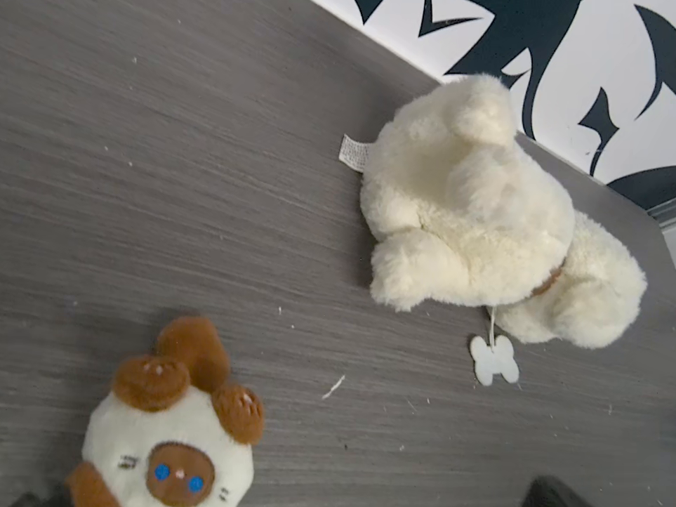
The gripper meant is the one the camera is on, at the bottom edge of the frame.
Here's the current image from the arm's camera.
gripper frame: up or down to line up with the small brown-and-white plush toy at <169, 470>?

Move down.

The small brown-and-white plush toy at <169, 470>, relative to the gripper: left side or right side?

Pretty sure it's left.

